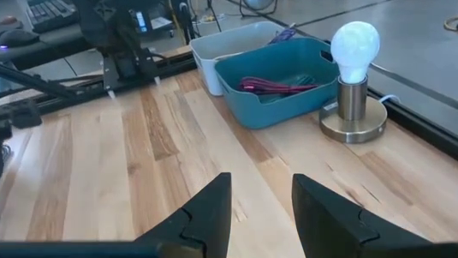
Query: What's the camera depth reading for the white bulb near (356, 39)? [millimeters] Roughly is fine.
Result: 337 mm.
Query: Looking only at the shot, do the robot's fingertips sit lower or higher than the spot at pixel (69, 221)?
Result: Higher.
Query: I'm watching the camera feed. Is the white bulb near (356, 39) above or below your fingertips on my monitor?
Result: Above.
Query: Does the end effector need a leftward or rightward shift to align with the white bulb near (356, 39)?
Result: Right.
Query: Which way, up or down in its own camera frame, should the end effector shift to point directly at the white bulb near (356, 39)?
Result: Up.
